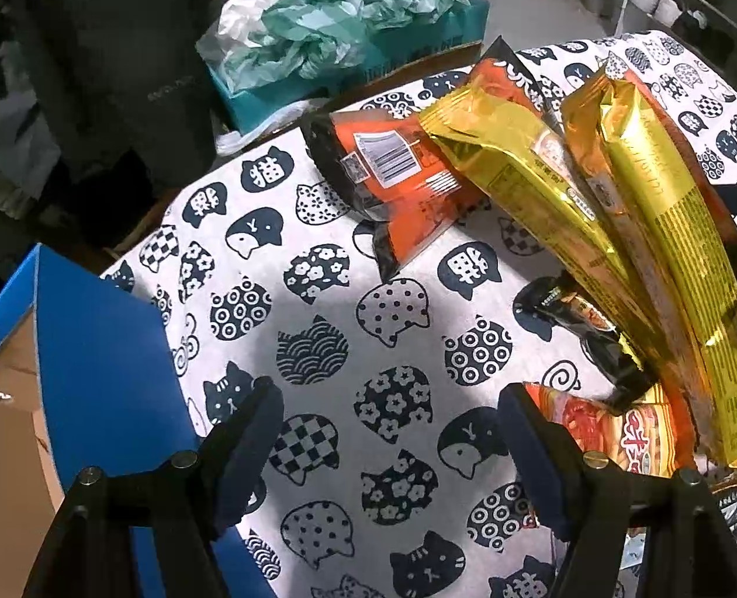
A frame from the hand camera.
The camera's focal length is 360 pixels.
**What's the range from the camera to point (235, 335)? Roughly is fine.**
19 cm, roughly.

**Which lies at a shorter distance from the camera: point (336, 108) or point (647, 132)?**
Point (647, 132) is in front.

**Tell me how far it is between point (412, 5) and point (336, 108). Roughly is fine.**
It's about 14 cm.

**I want to know how far point (455, 475) is from point (235, 335). Roughly is fine.**
Straight line: 14 cm.

